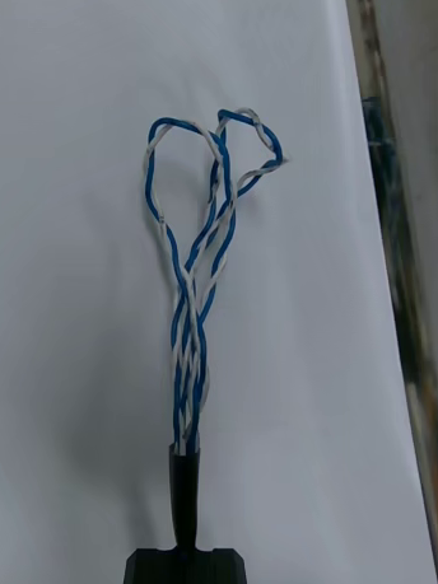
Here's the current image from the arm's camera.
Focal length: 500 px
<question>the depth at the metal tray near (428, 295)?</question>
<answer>about 119 mm</answer>
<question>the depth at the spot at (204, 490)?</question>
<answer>about 122 mm</answer>
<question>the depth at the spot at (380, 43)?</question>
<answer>about 111 mm</answer>
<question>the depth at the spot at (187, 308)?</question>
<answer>about 115 mm</answer>
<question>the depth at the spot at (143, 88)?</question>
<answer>about 106 mm</answer>
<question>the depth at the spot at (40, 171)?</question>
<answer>about 105 mm</answer>
